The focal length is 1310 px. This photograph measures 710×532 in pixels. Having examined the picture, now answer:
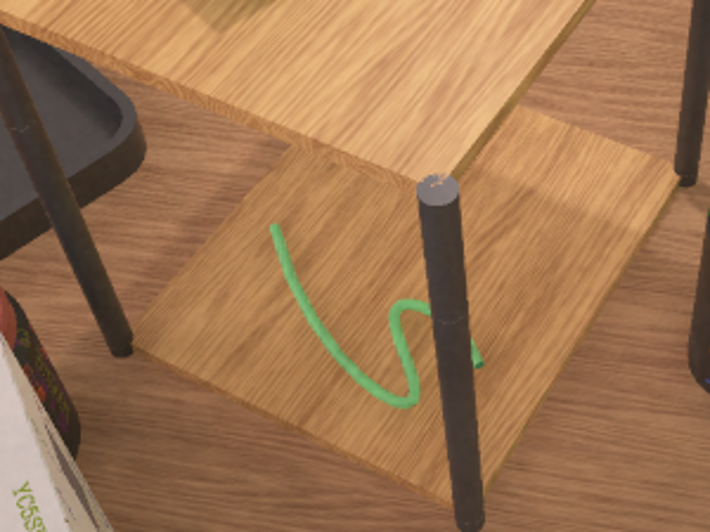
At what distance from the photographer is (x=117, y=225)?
2.429 feet

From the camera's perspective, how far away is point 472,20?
1.549ft

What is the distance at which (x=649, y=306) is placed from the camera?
2.182ft

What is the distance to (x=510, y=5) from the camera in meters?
0.47

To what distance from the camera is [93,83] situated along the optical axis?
77.8 centimetres

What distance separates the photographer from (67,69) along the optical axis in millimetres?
803

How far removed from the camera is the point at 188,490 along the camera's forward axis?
63.2 cm
